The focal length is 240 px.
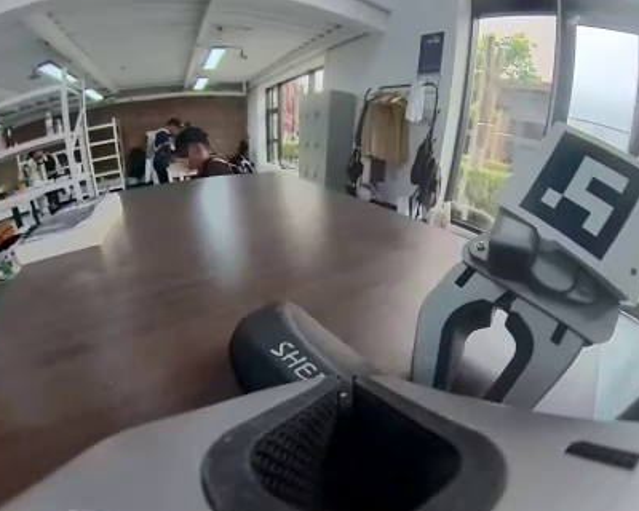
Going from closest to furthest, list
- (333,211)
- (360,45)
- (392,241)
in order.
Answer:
1. (392,241)
2. (333,211)
3. (360,45)

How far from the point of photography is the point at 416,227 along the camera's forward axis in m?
0.478

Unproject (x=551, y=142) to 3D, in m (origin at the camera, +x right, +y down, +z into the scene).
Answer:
(0.129, -0.065, 0.093)

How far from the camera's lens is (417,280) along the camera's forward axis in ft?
0.969

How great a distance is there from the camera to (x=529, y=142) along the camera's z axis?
66.37 inches

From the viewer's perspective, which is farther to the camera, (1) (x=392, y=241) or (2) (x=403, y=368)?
(1) (x=392, y=241)

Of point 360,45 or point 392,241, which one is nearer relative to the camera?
point 392,241

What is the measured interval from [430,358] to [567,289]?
0.091m

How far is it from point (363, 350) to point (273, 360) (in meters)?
0.091

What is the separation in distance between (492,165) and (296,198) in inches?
97.94

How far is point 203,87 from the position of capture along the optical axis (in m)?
5.227

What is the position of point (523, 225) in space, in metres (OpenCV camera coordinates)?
(0.107, -0.016, 0.102)

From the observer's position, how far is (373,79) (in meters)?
2.701

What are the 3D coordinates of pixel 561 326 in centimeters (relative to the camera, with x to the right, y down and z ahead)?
(13.2, 4.0, 9.3)

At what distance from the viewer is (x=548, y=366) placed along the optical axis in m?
0.091

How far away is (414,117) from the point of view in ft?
6.908

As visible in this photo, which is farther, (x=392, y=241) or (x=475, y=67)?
(x=475, y=67)

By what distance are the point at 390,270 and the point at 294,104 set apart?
18.637 ft

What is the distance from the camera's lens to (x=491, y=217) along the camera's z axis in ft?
7.403

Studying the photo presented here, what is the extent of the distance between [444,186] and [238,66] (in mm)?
4958

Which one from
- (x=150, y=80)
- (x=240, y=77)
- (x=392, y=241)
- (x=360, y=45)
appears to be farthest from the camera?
(x=240, y=77)

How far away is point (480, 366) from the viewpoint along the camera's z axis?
0.570ft

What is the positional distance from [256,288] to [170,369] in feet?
0.413
